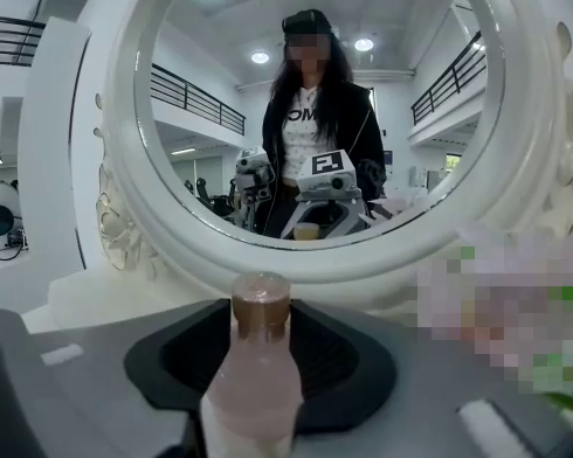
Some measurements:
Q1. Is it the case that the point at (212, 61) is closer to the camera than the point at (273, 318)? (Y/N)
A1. N

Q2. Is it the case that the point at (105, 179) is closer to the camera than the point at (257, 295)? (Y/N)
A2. N

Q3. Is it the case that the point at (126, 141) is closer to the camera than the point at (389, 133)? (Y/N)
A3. Y

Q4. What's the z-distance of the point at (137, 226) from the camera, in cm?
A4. 15.7 cm

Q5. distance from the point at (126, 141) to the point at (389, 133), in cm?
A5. 558.2 cm

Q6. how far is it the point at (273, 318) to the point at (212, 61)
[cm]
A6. 533.8 cm

